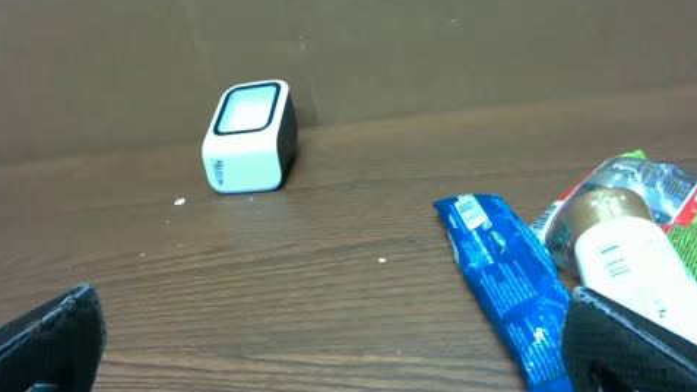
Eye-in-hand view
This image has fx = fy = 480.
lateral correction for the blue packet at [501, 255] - Right.
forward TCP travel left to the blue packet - 18.9 cm.
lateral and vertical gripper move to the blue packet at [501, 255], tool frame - Right 11.6 cm and down 13.5 cm.
